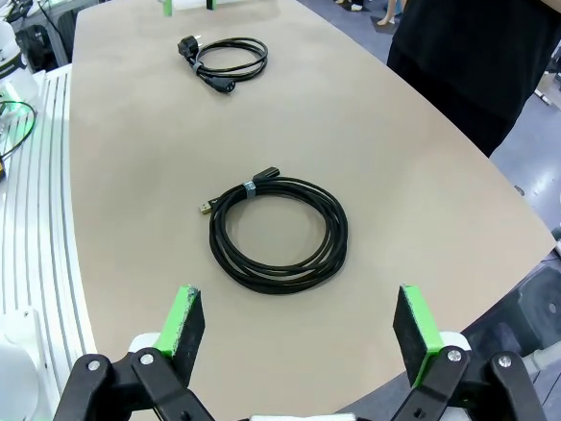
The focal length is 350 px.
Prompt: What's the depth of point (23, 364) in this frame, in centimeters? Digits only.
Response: 37.2

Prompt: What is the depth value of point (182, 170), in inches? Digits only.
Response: 17.5

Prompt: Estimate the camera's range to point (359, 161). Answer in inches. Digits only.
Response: 18.3

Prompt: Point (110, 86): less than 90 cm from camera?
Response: Yes

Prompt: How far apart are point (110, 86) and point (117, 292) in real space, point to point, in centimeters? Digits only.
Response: 41.7

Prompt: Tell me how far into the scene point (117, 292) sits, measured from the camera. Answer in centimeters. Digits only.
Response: 34.0

